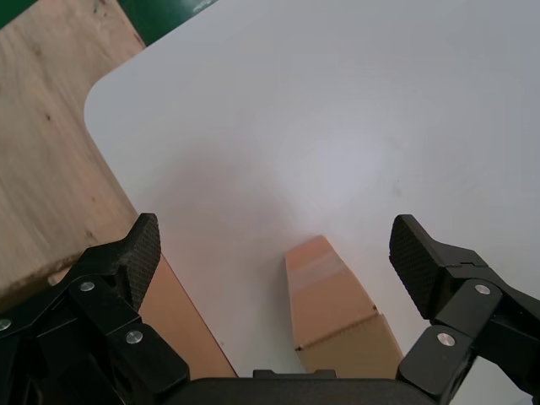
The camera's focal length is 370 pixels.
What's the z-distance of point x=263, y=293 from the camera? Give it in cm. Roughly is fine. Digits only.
46
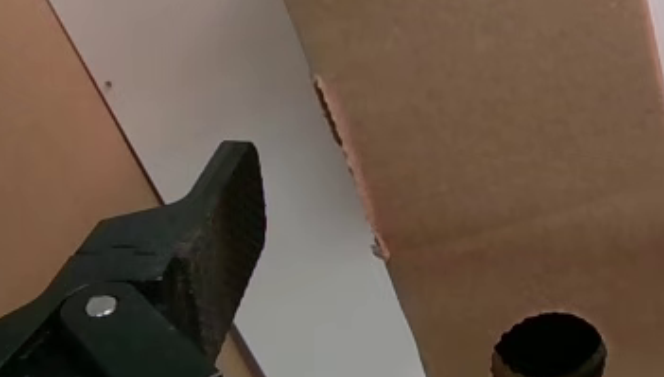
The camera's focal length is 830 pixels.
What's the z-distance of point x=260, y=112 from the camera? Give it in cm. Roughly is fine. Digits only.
40
